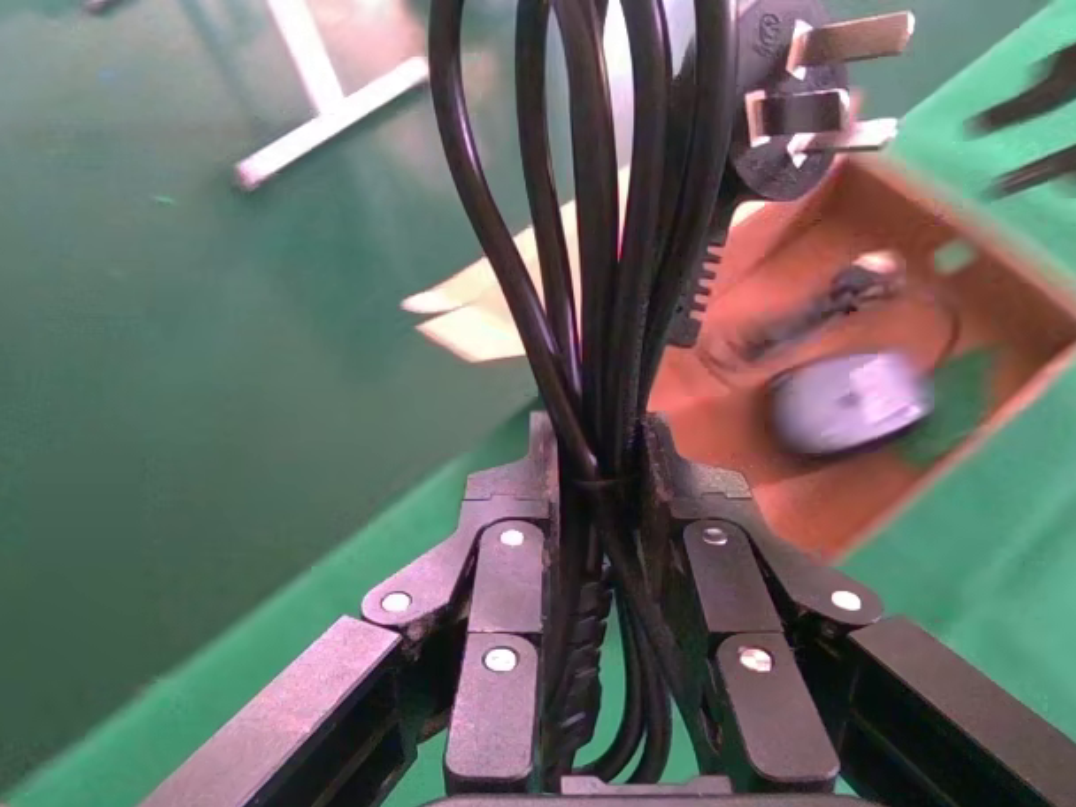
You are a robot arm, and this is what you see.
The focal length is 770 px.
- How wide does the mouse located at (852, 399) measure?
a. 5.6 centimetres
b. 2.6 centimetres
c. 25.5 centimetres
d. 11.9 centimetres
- a.
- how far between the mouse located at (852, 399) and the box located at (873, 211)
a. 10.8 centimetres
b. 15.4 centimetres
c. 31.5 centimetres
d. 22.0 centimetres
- b.
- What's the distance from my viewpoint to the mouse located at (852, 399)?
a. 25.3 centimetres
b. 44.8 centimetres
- b.
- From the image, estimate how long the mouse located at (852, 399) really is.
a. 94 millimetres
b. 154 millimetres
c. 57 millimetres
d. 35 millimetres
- a.
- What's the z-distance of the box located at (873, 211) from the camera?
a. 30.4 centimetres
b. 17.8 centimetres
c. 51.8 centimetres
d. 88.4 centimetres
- c.
